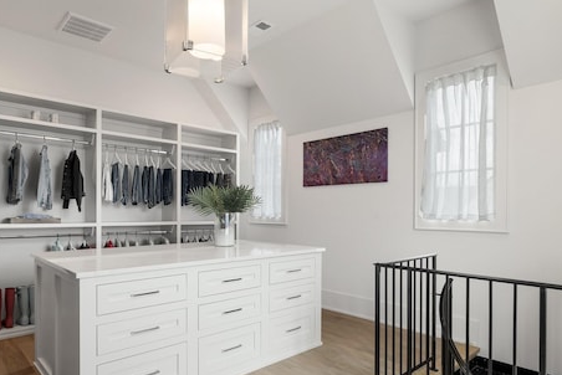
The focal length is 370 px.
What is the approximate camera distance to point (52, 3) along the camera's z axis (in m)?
3.24

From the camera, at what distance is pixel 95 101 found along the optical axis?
165 inches

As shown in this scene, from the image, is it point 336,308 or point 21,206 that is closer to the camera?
point 21,206

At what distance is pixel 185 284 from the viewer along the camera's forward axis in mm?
2213

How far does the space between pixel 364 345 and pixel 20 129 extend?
3896mm

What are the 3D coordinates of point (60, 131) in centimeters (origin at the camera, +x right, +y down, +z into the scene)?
(-230, -59, 377)

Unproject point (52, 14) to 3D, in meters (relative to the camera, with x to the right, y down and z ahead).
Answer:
(-2.11, -1.59, 3.41)

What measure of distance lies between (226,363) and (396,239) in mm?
2281

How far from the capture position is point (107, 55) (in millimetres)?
4291

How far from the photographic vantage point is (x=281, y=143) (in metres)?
5.21

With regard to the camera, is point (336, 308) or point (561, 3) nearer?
point (561, 3)

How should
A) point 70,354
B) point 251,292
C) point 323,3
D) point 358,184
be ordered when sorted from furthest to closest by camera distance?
point 358,184 > point 323,3 > point 251,292 > point 70,354

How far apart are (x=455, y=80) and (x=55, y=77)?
4017 mm

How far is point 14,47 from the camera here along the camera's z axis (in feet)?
12.0

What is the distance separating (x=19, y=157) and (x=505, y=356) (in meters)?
4.74

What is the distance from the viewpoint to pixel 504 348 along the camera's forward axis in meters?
3.23

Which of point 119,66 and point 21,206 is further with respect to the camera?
point 119,66

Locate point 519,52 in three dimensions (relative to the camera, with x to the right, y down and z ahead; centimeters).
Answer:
(179, -101, 308)

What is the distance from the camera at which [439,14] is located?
3.78 m

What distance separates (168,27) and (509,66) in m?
2.63

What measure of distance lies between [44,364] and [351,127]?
145 inches

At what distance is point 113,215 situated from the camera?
14.0ft

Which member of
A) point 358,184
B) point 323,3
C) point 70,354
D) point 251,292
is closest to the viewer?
point 70,354
